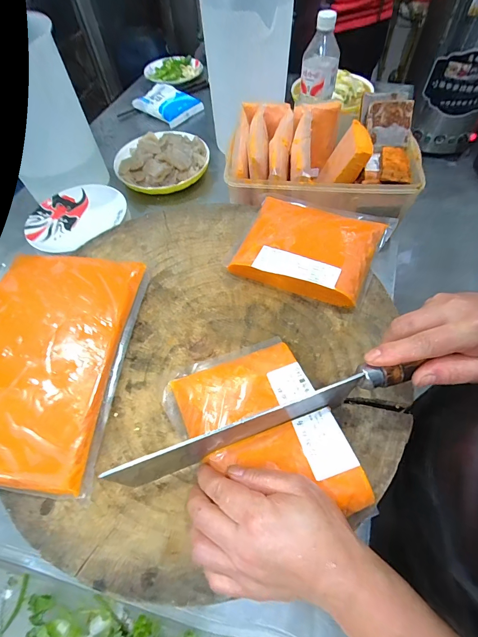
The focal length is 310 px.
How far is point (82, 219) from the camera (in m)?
0.552
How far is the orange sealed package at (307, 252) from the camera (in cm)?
40.8
